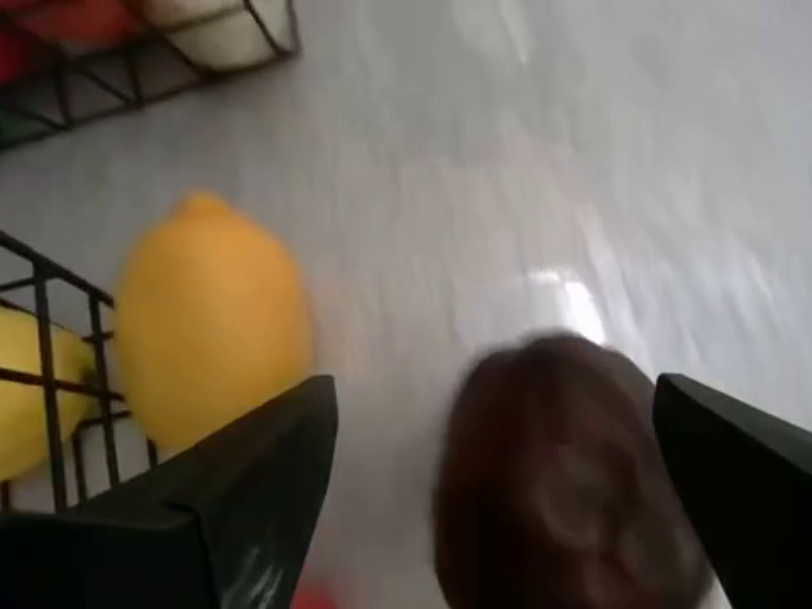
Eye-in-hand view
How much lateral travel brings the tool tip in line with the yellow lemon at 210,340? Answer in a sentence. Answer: The horizontal offset in the image from the tool tip to the yellow lemon at 210,340 is 71 millimetres to the left.
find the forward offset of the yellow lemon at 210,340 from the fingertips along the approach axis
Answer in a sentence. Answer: The forward offset of the yellow lemon at 210,340 from the gripper's fingertips along the approach axis is 33 millimetres.
